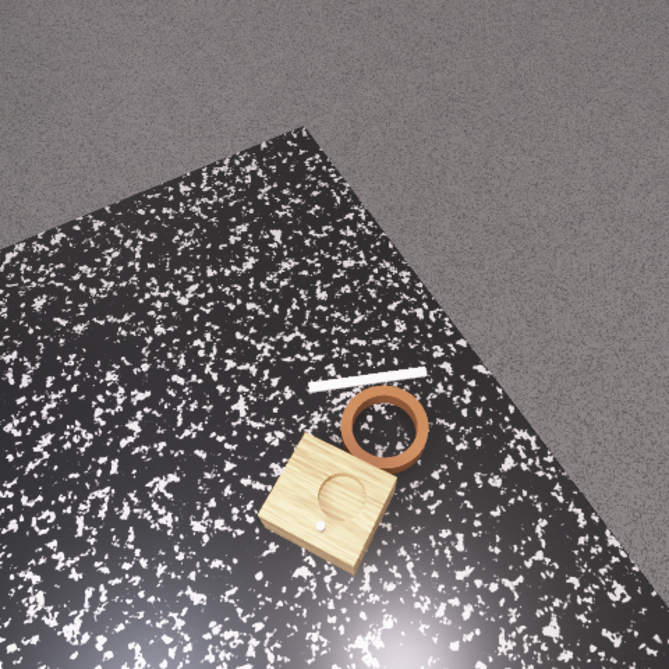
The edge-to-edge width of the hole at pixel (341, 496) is 2 inches.
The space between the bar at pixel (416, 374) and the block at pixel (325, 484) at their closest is 3 inches.
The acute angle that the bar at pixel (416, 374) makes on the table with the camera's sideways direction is 8°.
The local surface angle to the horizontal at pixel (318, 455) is 0°.
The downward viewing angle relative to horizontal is 61°.
